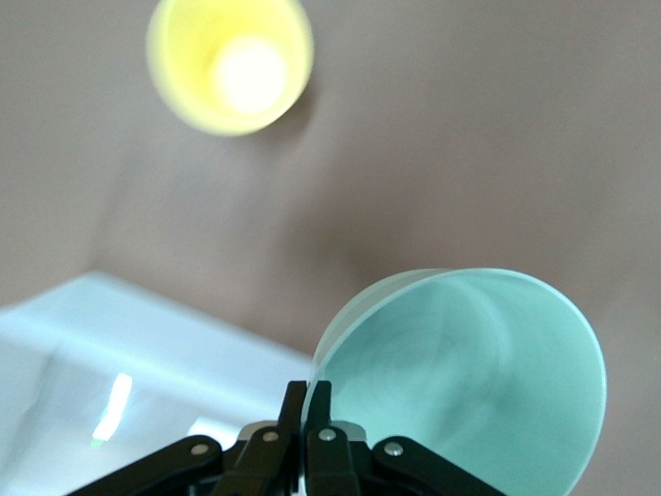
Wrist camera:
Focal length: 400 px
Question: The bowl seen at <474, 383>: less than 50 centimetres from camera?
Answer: Yes.

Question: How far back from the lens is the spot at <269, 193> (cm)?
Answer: Roughly 29.8 centimetres from the viewpoint.

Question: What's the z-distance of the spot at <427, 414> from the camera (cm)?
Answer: Around 20.1 centimetres.

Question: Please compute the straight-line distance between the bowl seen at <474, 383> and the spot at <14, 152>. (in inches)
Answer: The distance is about 12.8 inches.

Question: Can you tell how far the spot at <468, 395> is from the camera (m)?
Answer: Approximately 0.199 metres.

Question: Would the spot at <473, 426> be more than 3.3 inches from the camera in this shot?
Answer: Yes.

